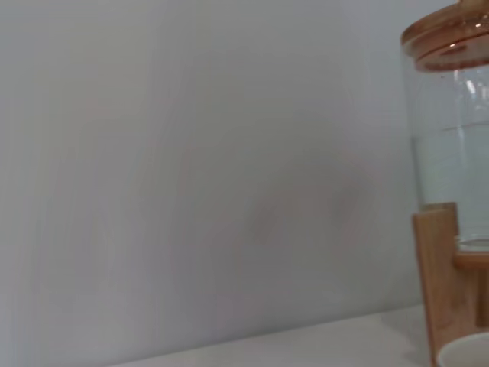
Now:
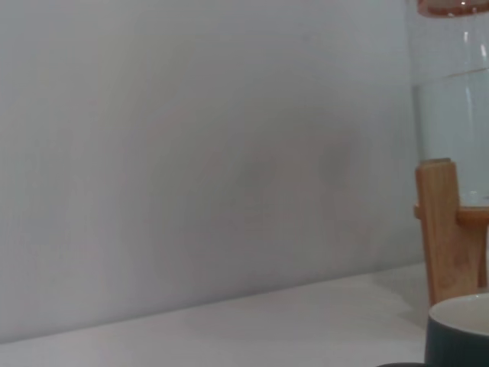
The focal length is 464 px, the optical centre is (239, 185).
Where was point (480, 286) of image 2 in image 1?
[478, 326]
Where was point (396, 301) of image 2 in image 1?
[402, 340]
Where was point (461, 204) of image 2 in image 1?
[457, 249]
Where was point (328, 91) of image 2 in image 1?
[337, 136]
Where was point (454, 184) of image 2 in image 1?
[450, 230]
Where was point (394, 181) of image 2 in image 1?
[402, 221]
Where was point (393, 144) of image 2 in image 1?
[401, 185]
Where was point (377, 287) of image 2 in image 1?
[386, 326]
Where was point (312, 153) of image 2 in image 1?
[321, 194]
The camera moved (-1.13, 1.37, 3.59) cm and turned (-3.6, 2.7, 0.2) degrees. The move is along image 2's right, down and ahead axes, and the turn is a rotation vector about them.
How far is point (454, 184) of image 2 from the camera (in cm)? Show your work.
In image 1: (450, 230)
Lens distortion: small
Corrected for the turn = (450, 230) rotated by (3.6, -2.7, -0.2) degrees = (423, 199)
Disparity in x = 423 − 454 = -31 px
Pixels from centre = 423 − 239 = 184 px
Depth = (focal length × move right − pixels from centre × move ahead) ÷ disparity = (464 × (-1.13) − 184 × 3.59) ÷ (-31) = (-524.32 − 660.56) ÷ (-31) = -1184.88 ÷ (-31) = 38.2 cm
